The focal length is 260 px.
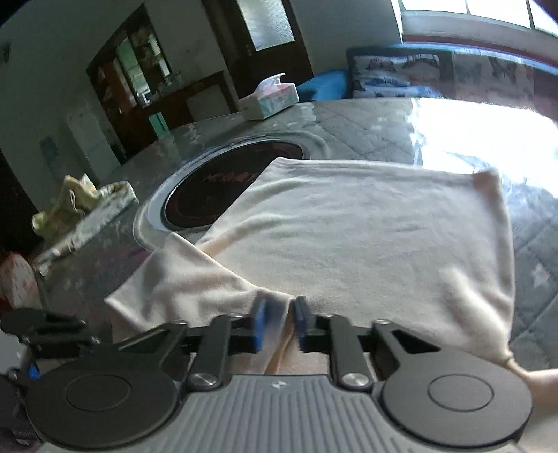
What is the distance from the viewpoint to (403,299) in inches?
5.89

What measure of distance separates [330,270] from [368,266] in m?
0.028

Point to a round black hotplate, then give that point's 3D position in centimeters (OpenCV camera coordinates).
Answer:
[223, 188], at (-7.8, -7.6, 35.7)

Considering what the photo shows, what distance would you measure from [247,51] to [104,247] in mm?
2640

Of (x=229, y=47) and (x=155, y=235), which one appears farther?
(x=229, y=47)

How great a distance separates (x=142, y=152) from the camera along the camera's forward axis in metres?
0.750

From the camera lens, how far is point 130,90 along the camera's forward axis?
3.269 meters

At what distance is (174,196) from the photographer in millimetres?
394

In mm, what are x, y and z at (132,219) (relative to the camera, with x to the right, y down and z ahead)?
(-245, -38, 382)

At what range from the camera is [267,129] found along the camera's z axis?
48.6 cm

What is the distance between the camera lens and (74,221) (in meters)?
0.486

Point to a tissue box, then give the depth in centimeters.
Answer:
[270, 99], 52.1 centimeters

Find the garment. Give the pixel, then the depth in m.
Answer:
(366, 230), 0.204 m

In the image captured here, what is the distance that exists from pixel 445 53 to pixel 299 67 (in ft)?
4.289

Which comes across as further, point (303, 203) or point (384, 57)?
point (384, 57)

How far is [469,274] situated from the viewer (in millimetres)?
140

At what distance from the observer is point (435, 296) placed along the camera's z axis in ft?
0.466

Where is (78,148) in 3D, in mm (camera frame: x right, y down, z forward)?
(-3269, -1516, 3072)

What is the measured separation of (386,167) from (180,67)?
303.3cm

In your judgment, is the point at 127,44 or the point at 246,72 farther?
the point at 127,44
